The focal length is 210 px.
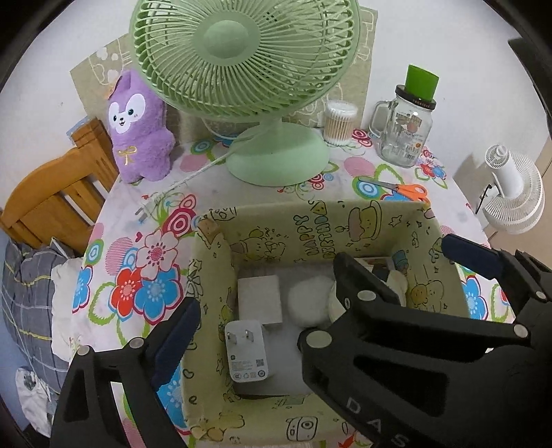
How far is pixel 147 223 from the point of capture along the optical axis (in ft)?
0.92

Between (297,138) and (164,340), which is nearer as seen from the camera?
(164,340)

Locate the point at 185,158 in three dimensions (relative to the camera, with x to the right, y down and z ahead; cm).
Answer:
(-17.9, -16.0, 35.8)

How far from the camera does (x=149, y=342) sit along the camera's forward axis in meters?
0.07

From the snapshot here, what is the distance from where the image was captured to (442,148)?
17.43 inches

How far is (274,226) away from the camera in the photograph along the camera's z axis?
0.542 feet

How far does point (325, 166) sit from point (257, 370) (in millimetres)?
300

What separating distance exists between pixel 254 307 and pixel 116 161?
1.193 feet

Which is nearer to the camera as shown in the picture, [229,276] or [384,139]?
[229,276]

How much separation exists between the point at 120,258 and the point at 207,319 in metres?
0.22

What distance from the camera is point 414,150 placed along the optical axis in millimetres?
282

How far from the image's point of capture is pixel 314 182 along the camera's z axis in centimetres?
30.4

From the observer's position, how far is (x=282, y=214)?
0.511ft

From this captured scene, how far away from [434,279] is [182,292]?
0.839ft

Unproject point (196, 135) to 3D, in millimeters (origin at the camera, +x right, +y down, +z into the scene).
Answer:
(-170, -220, 380)

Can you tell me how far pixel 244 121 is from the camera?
0.21m

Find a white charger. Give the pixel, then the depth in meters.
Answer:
(246, 351), 0.134 meters

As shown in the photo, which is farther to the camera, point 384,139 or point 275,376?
point 384,139
